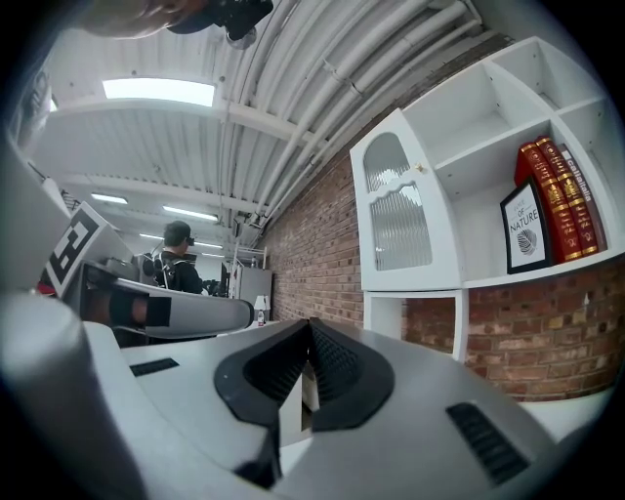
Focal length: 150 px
Input: what depth is the spot at pixel <338, 304> at
Output: 1019 millimeters
Input: Tell me how far into the scene the spot at pixel <226, 251> sits, measured from the camera.
Output: 3989 millimeters
Input: Would you say the spot at pixel <330, 310> lies more than 600 millimeters from where the camera is? (Y/N)
Output: Y
Input: The spot at pixel <341, 307> — depth?
Output: 989 millimeters
Input: the depth at the spot at pixel <357, 288>?
Output: 893 millimeters
Input: Please report the distance between the lens and the spot at pixel <240, 199>.
Output: 2836 millimeters
Input: Can you tell how far the spot at pixel <253, 138> is from the camera?
Output: 1514 millimeters
